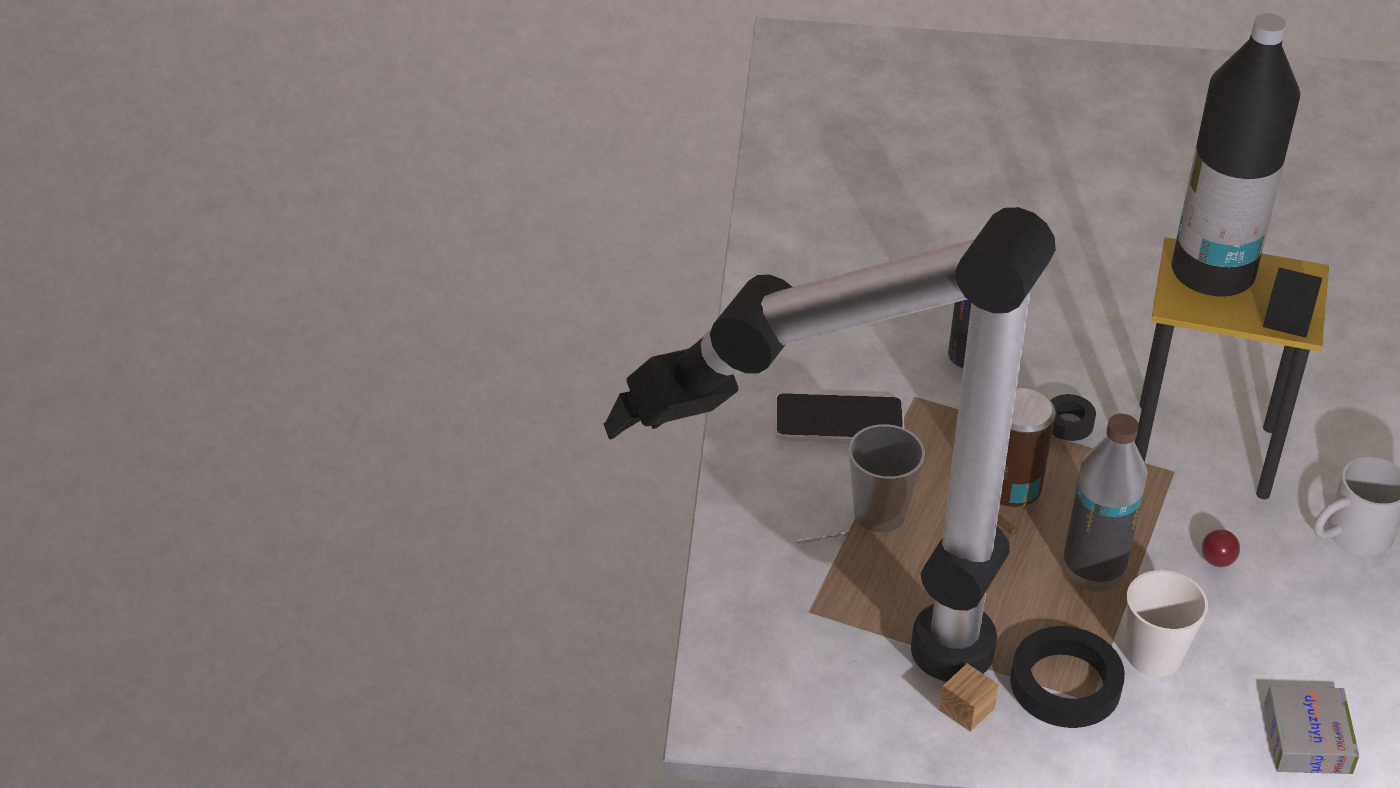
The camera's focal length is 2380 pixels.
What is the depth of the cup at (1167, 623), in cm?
238.0
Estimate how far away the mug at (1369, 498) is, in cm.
255.0
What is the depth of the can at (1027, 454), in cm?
267.0
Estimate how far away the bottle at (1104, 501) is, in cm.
238.0
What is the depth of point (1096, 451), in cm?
237.4
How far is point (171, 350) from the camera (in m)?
3.997
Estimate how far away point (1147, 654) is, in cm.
236.4
